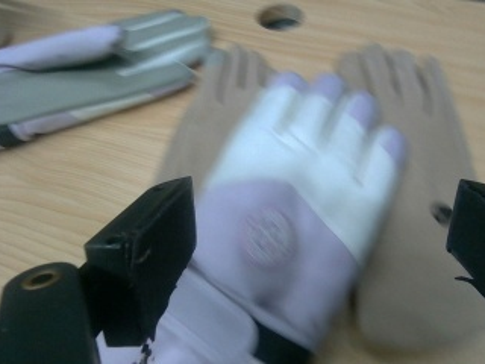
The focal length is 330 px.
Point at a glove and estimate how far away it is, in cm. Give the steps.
Location: (61, 79)
Opposite edges: (74, 30), (95, 117)
Size in pixels = √((95 - 74)² + (117 - 30)²) = 89 px
True size ≈ 6.8 cm
Distance from the camera = focal length · true size / size in pixels = 330 · 6.8 / 89 = 25.2 cm
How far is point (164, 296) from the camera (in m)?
0.08
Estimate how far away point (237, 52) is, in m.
0.32
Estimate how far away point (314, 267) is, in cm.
17.5
